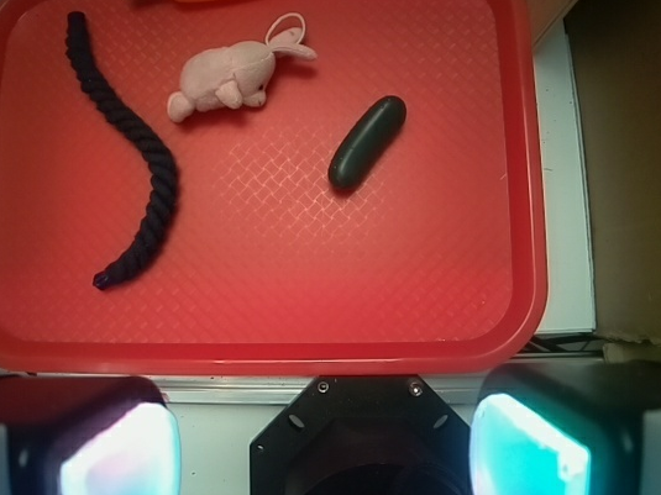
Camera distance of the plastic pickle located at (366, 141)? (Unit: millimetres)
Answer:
275 mm
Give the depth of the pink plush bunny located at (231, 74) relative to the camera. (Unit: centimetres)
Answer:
26.4 cm
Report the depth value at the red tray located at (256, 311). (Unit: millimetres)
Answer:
285 mm
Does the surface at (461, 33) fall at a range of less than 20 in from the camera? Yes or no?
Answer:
Yes
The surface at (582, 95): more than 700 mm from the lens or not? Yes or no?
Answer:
No
